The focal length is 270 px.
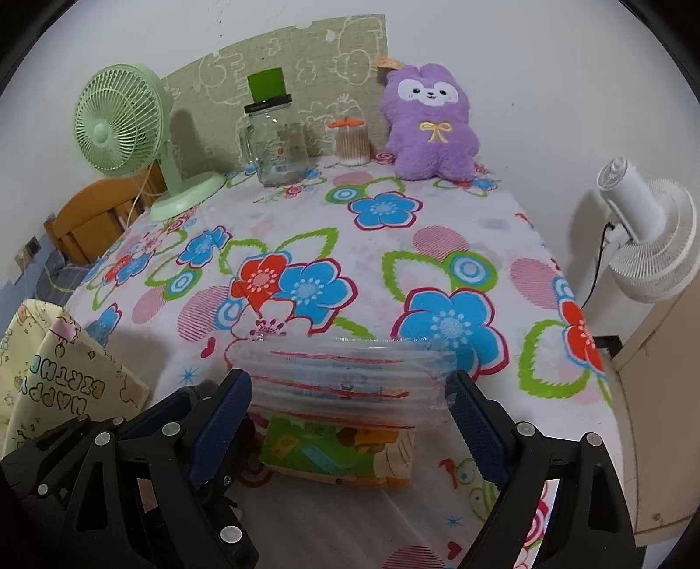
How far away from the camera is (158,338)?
0.649 ft

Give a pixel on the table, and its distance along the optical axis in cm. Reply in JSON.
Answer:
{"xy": [438, 210], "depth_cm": 27.8}

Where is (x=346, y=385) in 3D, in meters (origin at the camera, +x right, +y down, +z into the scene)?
(-0.001, 0.036, 0.110)

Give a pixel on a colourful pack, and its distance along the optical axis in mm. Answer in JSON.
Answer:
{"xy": [337, 451], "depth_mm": 106}

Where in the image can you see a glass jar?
[276,145]

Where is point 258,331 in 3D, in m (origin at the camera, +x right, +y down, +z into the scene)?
(-0.066, 0.023, 0.190)

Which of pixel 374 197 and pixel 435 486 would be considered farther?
pixel 374 197

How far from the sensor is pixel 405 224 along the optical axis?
26.2cm

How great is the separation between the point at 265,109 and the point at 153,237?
26.7 centimetres

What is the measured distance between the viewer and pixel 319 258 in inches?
9.45

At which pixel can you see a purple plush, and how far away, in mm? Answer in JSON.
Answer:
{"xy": [431, 127], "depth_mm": 295}

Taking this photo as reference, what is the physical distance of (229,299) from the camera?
0.219 m

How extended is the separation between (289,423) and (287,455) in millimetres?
16

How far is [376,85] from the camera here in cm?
35.7

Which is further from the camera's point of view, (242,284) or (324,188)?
(324,188)

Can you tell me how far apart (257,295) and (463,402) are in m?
0.181

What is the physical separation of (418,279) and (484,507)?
167 mm

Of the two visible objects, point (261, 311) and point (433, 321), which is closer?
point (433, 321)

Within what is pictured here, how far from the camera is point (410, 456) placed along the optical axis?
3.97 inches

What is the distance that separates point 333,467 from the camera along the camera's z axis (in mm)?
101

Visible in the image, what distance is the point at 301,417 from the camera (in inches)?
4.69

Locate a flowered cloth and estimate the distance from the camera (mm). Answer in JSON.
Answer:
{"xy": [306, 245], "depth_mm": 257}

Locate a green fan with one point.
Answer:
(127, 131)
